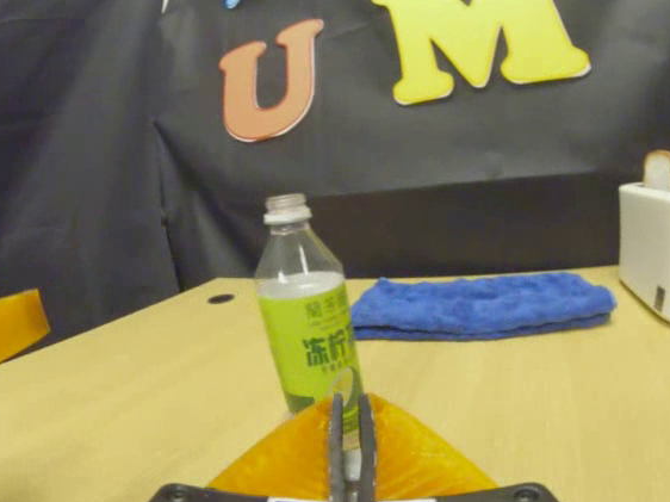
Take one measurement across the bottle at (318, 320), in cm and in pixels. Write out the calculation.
Real size ≈ 5.4 cm
Opposite edges: (266, 329), (348, 316)
Size in the image = sqrt((348 - 266)^2 + (329 - 316)^2) = 83 px
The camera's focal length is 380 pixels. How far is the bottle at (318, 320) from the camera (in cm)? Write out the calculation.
Distance from the camera = focal length * real size / size in the image = 380 * 5.4 / 83 = 24.7 cm
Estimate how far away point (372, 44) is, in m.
0.670
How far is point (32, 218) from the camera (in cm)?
76.2
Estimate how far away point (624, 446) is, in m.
0.177
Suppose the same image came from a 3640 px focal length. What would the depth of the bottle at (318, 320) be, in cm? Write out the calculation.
Distance from the camera = focal length * real size / size in the image = 3640 * 5.4 / 83 = 236.8 cm
